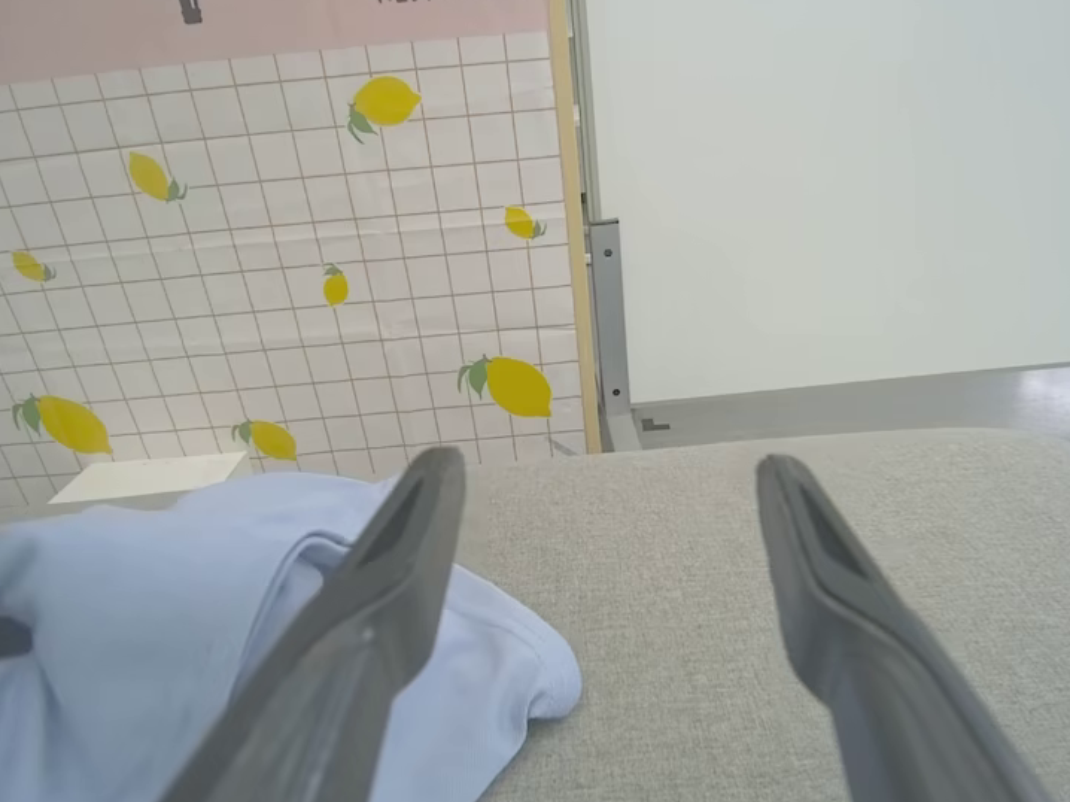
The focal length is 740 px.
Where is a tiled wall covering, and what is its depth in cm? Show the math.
Pixel: (49, 285)
Endpoints: (86, 74), (120, 457)
Size in pixels = √((120 - 86)² + (457 - 74)²) = 385 px
True size ≈ 48.0 cm
Depth = focal length · true size / size in pixels = 740 · 48.0 / 385 = 92.3 cm
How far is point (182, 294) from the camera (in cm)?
89.7
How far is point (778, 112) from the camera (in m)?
0.997
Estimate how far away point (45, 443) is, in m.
0.974
